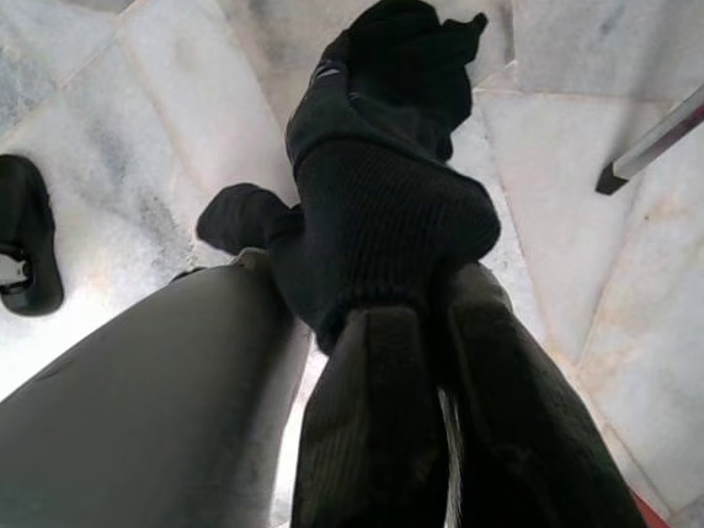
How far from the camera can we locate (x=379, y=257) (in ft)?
0.270

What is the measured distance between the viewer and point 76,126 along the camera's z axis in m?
0.567

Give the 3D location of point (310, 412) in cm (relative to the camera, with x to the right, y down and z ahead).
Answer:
(-0.6, 2.0, 6.9)

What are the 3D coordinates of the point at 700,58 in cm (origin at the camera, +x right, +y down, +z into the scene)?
(40.5, -23.9, 58.9)

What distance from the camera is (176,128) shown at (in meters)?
0.574

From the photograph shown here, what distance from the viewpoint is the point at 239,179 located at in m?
0.591

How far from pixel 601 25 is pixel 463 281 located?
0.630 m

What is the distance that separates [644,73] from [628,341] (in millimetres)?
332

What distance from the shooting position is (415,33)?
54.7cm

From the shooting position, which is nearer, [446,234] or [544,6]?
[446,234]

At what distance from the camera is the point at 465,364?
6.4 centimetres

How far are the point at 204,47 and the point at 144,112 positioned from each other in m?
0.102

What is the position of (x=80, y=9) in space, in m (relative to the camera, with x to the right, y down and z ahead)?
(-0.302, -0.283, 0.541)

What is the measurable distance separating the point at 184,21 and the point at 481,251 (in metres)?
0.572

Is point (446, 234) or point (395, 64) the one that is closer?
point (446, 234)

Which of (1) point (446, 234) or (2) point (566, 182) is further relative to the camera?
(2) point (566, 182)

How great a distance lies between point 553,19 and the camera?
1.874 ft

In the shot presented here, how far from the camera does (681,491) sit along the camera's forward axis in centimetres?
70.7

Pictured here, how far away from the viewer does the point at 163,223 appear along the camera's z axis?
23.44 inches

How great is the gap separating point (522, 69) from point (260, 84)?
0.303 metres

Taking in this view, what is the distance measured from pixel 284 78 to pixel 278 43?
38 mm
